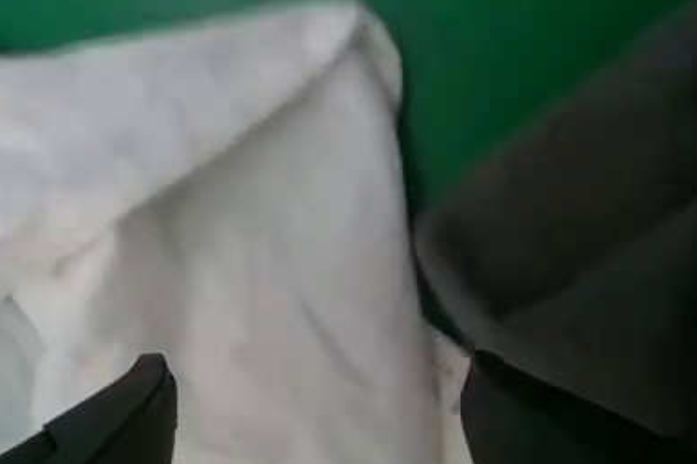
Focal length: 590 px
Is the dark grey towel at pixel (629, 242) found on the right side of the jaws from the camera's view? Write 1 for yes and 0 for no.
1
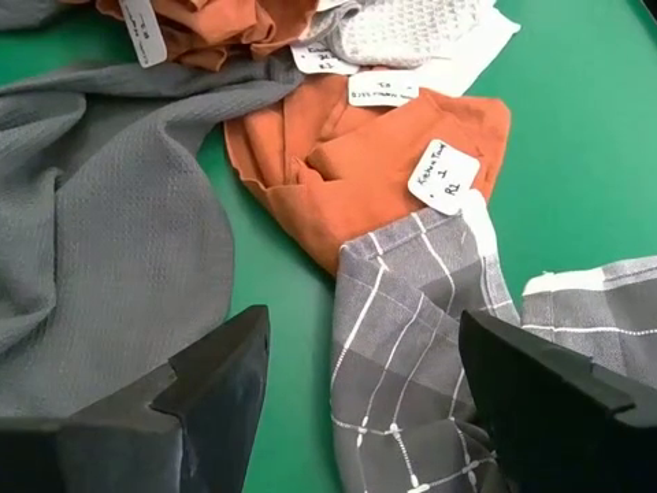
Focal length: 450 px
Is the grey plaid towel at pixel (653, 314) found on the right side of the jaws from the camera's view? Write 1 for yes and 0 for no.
1
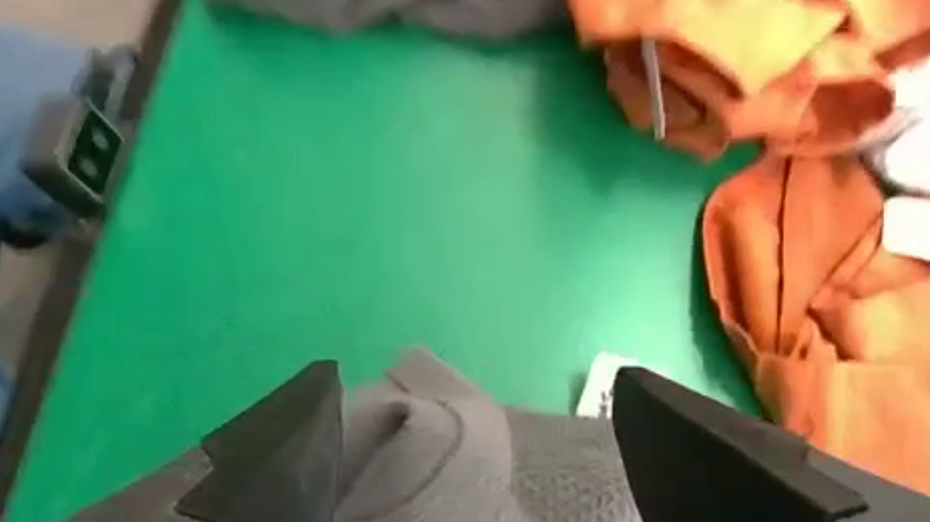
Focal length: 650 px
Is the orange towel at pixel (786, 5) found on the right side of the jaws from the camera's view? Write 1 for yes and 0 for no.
1
